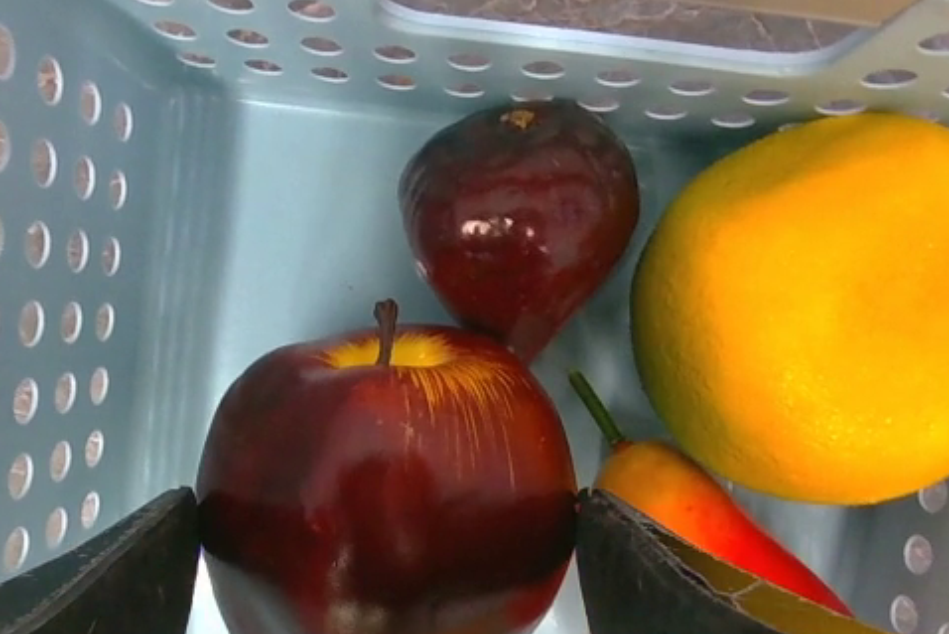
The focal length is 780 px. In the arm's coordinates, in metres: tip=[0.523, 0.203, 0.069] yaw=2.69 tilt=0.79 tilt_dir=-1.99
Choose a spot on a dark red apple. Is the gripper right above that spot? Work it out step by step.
Dark red apple: pixel (388, 479)
Where the gripper would land: (385, 499)
Gap right in the image ≈ 0.001 m
Gap up in the image ≈ 0.009 m
Image right, in the arm's axes = (cos(yaw), sin(yaw)) = (cos(2.69), sin(2.69)) = (-0.900, 0.436)
Image up, in the arm's axes = (-sin(yaw), cos(yaw)) = (-0.436, -0.900)
Move = gap right · image right + gap up · image up = 0.001 · (-0.900, 0.436) + 0.009 · (-0.436, -0.900) = (-0.005, -0.008) m
New position = tip + move = (0.523, 0.203) + (-0.005, -0.008) = (0.518, 0.195) m
Length of the move = √((-0.005)² + (-0.008)²) = 0.009 m
Lined up (within 0.02 m)? 0.009 < 0.02, so yes
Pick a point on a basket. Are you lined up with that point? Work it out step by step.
Basket: pixel (163, 130)
Where the gripper would land: (385, 499)
Gap right in the image ≈ -0.056 m
Gap up in the image ≈ 0.081 m
Image right, in the arm's axes = (cos(yaw), sin(yaw)) = (cos(2.69), sin(2.69)) = (-0.900, 0.436)
Image up, in the arm's axes = (-sin(yaw), cos(yaw)) = (-0.436, -0.900)
Move = gap right · image right + gap up · image up = -0.056 · (-0.900, 0.436) + 0.081 · (-0.436, -0.900) = (0.015, -0.097) m
New position = tip + move = (0.523, 0.203) + (0.015, -0.097) = (0.538, 0.106) m
Length of the move = √(0.015² + (-0.097)²) = 0.098 m
Lined up (within 0.02 m)? 0.098 ≥ 0.02, so no
